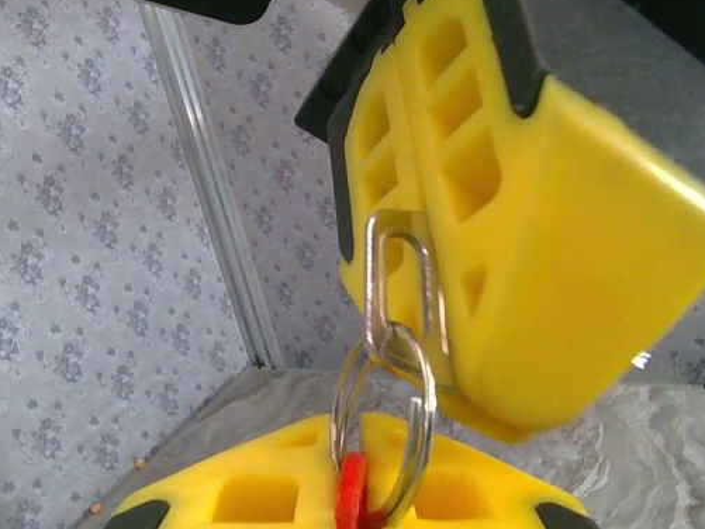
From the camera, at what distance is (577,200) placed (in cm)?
6.2

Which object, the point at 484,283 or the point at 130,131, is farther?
the point at 130,131

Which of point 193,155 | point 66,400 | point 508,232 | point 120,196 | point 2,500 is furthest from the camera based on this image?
point 193,155

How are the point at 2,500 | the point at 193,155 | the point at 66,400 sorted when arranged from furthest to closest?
the point at 193,155, the point at 66,400, the point at 2,500

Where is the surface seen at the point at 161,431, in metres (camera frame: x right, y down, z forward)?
(-0.271, 0.235, 0.784)

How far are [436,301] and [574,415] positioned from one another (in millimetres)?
22

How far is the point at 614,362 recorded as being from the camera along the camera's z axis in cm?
6.8

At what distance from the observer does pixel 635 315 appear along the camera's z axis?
67mm

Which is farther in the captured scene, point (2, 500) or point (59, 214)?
point (59, 214)

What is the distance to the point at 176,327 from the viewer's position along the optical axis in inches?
32.27

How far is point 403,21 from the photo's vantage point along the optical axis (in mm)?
92

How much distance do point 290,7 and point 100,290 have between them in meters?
0.450

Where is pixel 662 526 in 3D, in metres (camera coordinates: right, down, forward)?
(0.256, 0.217, 0.467)

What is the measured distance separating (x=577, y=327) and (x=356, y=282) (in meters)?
0.037

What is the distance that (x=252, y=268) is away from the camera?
3.032ft

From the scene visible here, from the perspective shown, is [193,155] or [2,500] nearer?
[2,500]

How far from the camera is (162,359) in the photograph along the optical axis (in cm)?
79.4

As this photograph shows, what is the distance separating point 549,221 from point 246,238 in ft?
2.850

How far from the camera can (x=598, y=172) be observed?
0.062 meters

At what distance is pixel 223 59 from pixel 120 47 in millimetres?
142

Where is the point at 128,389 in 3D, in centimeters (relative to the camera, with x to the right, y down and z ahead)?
(-30.0, 16.6, 74.0)

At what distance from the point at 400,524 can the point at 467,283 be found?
2.9cm

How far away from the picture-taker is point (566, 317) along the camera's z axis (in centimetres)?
6.5
